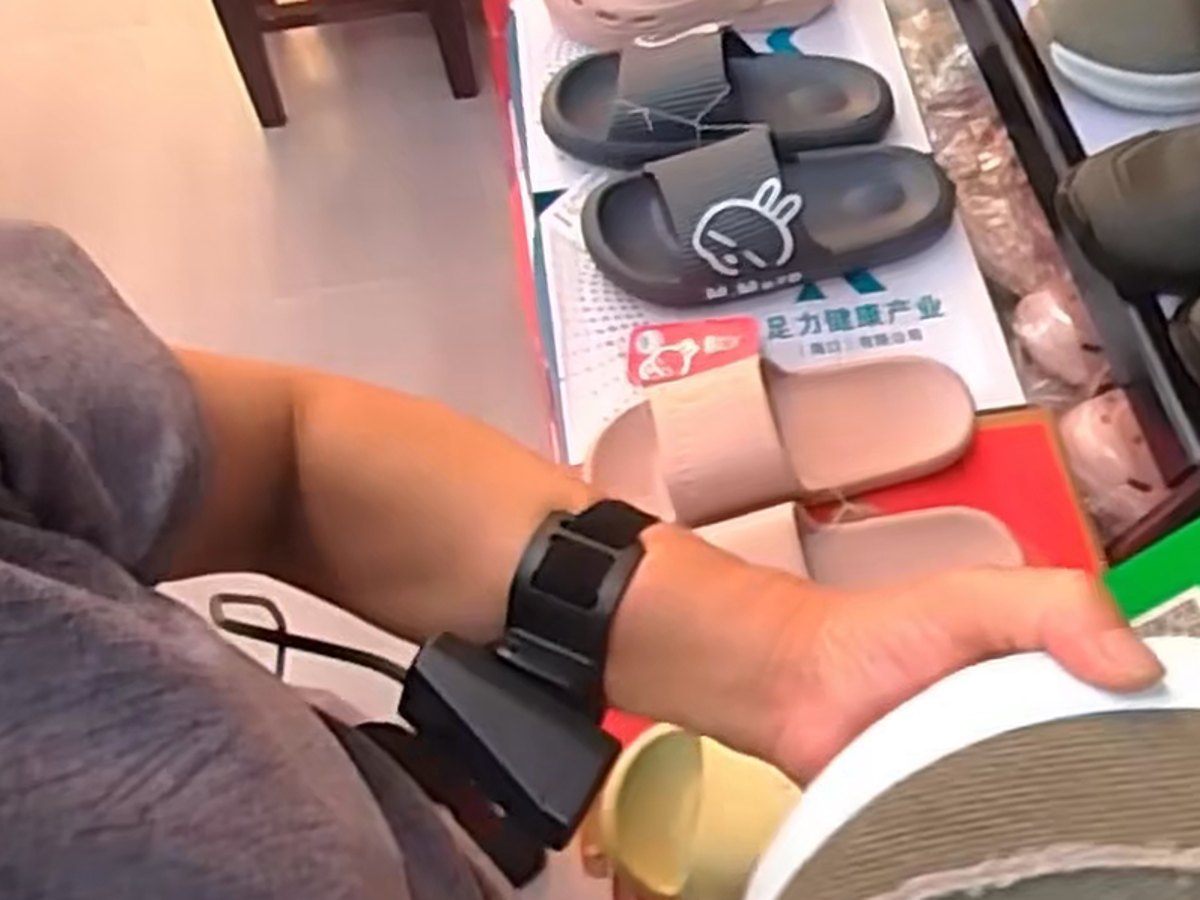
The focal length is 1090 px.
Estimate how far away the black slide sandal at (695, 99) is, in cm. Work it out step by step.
Edges: (540, 116), (888, 83)
Physical size ≈ 26.1 cm
Apparent size = √((888 − 540)² + (116 − 83)²) = 350 px
Depth = focal length × physical size / apparent size = 1090 × 26.1 / 350 = 81.3 cm
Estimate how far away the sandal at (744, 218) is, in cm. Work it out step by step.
Edges: (586, 249), (945, 171)
Physical size ≈ 25.9 cm
Apparent size = √((945 − 586)² + (249 − 171)²) = 367 px
Depth = focal length × physical size / apparent size = 1090 × 25.9 / 367 = 76.9 cm
